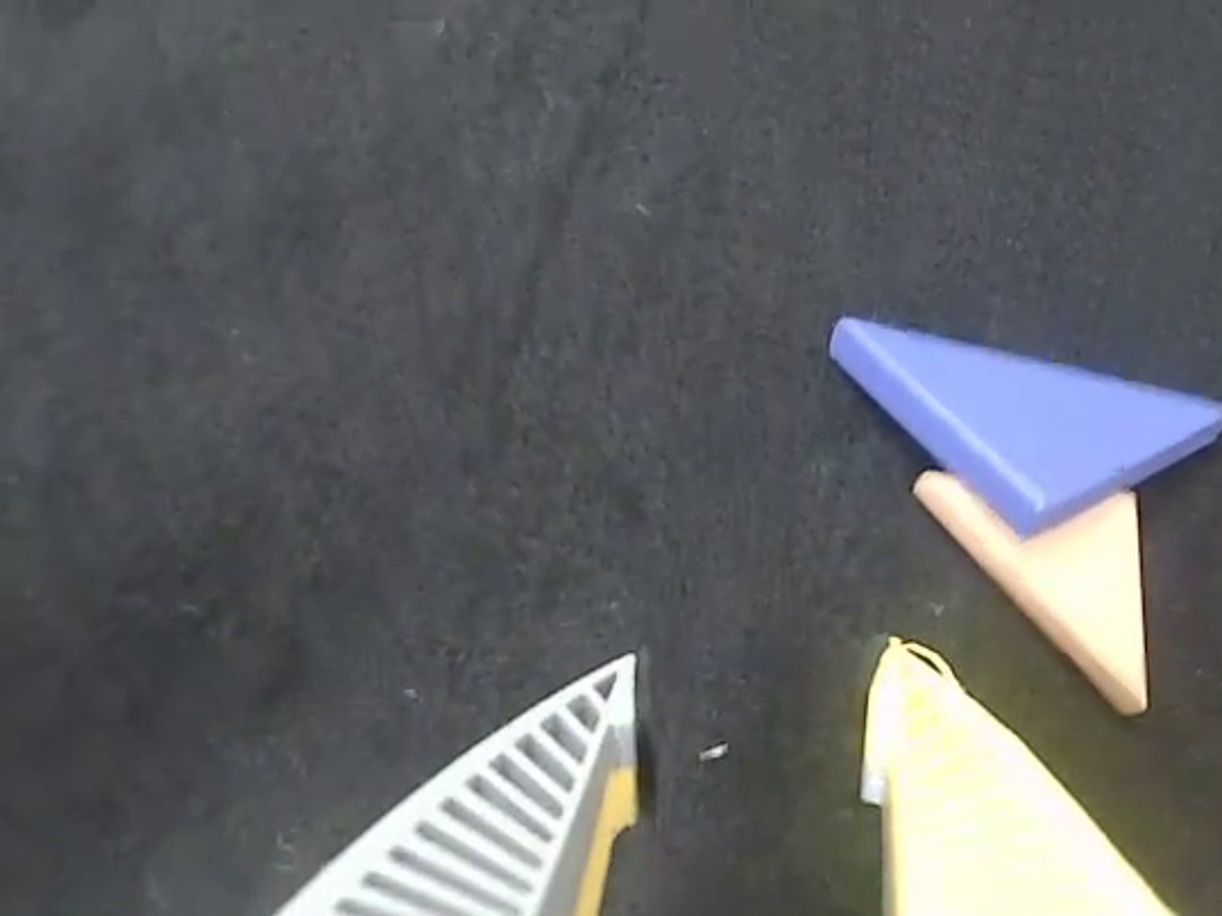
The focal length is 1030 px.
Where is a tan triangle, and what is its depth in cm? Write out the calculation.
Location: (1066, 590)
Edge pixels: (1017, 607), (1135, 494)
Apparent size = √((1135 − 1017)² + (607 − 494)²) = 163 px
True size ≈ 2.7 cm
Distance = focal length × true size / apparent size = 1030 × 2.7 / 163 = 17.1 cm
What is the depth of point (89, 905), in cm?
14.9
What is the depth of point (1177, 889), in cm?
15.8
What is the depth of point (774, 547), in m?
0.167
